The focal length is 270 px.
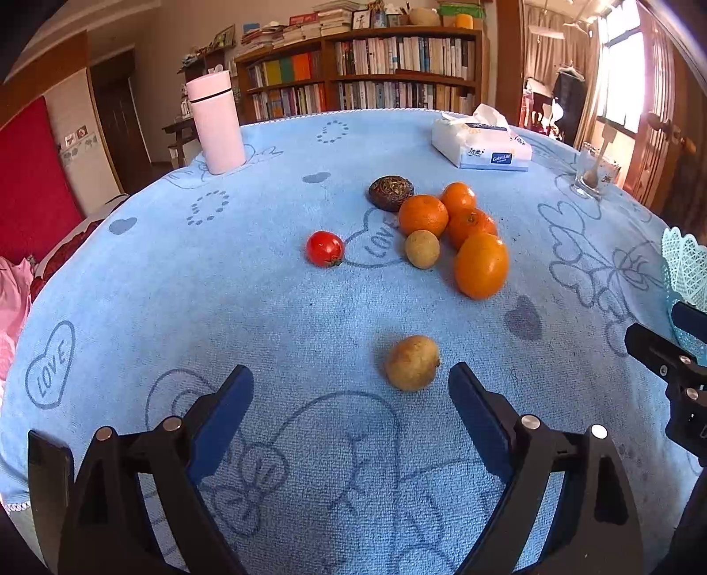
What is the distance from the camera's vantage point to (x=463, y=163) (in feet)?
0.956

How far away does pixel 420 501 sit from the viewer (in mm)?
92

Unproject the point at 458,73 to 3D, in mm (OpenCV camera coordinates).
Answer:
(480, -974, 853)

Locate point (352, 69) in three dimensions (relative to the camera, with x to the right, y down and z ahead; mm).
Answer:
(12, -1185, 1093)

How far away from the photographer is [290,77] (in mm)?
1308

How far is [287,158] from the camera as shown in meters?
0.346

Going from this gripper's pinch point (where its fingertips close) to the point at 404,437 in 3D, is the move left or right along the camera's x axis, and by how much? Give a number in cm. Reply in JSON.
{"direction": "right", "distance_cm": 2.6}

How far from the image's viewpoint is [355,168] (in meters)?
0.300

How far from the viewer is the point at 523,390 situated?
0.403ft

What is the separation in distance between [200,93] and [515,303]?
423mm

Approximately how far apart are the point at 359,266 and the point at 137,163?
17.639 feet

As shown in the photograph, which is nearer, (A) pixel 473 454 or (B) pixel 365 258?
(A) pixel 473 454

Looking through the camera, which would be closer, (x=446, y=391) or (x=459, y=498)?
(x=459, y=498)

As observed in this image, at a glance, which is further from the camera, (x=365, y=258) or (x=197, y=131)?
(x=197, y=131)

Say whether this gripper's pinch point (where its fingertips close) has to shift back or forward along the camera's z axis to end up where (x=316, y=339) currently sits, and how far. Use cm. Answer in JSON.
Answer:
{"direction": "forward", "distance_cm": 2.5}

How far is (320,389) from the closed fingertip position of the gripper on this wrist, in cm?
2.3

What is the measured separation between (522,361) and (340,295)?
123 millimetres

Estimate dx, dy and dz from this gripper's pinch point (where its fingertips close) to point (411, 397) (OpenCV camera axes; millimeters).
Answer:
(31, 19, -1)

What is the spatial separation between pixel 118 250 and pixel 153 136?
16.057 feet

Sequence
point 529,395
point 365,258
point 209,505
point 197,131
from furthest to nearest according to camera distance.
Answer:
point 197,131
point 365,258
point 529,395
point 209,505

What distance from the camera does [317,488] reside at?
0.100m

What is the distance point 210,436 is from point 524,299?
197 mm

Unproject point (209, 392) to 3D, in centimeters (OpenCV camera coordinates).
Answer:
(-8.0, 5.7, 13.3)

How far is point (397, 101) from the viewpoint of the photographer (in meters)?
1.117

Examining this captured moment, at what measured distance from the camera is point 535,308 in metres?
0.159

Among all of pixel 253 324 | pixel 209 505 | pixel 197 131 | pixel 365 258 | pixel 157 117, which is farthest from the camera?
pixel 157 117

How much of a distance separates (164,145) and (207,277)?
4548mm
